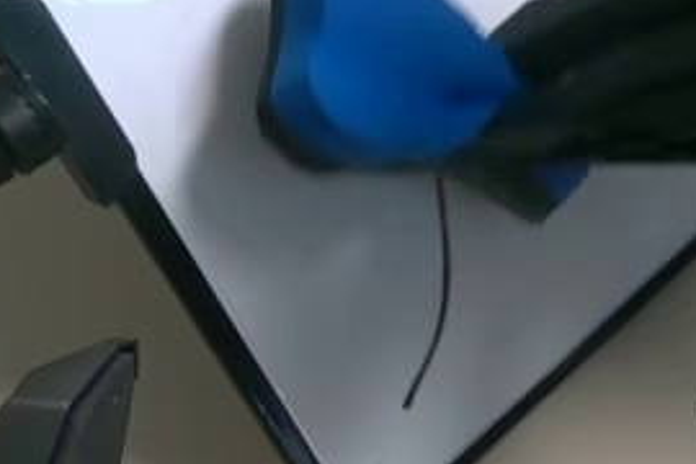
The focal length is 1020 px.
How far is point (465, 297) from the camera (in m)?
0.201
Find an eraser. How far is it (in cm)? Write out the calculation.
Location: (380, 63)
Edge pixels: (330, 168), (478, 28)
Span in pixels = √((478 - 330)² + (168 - 28)²) = 204 px
Physical span ≈ 3.6 cm
Distance from the camera = focal length × physical span / span in pixels = 1020 × 3.6 / 204 = 18.0 cm
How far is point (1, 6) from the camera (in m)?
0.137
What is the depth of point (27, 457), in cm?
9.3
